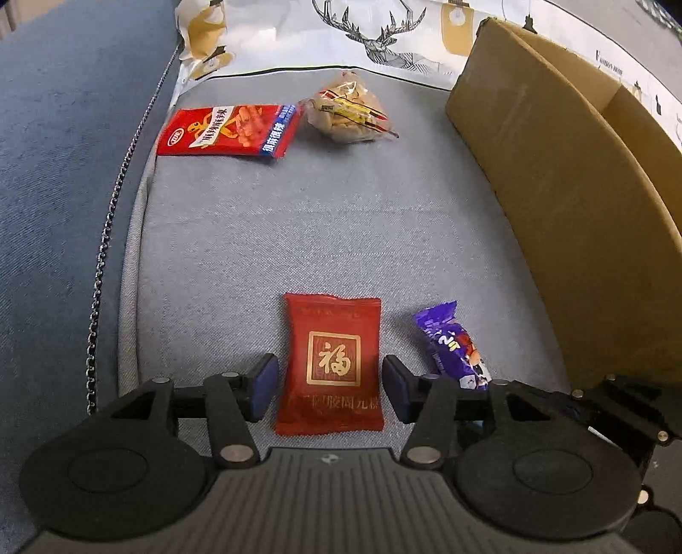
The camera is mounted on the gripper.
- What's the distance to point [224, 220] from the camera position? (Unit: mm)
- Looks like 212 millimeters.
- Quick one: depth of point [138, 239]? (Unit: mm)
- About 196 millimeters.
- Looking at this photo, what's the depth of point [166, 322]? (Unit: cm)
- It's 17.7 centimeters away.
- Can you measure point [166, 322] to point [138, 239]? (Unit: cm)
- Looks like 7.0 centimeters.
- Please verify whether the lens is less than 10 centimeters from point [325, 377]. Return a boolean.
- false
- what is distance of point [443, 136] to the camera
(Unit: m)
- Close to 0.281 meters.
